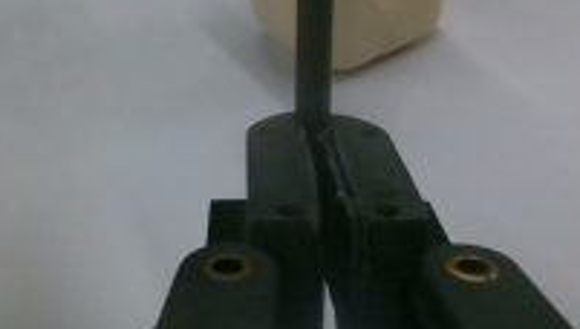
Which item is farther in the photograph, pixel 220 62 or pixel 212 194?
pixel 220 62

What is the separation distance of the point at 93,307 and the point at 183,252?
0.038 meters

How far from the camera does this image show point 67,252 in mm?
249

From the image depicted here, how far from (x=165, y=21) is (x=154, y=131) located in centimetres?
10.6

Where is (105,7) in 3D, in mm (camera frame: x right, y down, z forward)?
(-122, -104, 402)

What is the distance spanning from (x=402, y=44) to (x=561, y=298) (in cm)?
15.0

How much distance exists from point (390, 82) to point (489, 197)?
0.084 m

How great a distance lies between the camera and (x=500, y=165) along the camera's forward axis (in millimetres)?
257

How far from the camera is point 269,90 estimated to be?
0.312 meters

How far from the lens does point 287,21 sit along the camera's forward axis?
1.018ft

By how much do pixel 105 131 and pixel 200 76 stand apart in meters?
0.059

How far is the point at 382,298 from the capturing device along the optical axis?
7.7 cm

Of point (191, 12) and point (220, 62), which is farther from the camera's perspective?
point (191, 12)

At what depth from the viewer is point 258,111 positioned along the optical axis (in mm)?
302

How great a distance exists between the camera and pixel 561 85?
0.952ft

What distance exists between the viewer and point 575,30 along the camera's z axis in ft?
1.049

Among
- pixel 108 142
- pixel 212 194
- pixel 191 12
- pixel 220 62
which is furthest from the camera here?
pixel 191 12

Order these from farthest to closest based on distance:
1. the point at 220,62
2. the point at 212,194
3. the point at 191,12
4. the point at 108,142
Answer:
the point at 191,12 > the point at 220,62 > the point at 108,142 > the point at 212,194

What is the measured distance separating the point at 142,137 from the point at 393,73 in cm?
12.6

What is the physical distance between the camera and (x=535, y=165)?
255 millimetres

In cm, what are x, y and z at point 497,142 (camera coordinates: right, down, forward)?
(8.7, -1.0, 26.8)

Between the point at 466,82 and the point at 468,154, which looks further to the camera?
the point at 466,82

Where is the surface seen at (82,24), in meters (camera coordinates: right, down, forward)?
(-0.132, -0.089, 0.387)
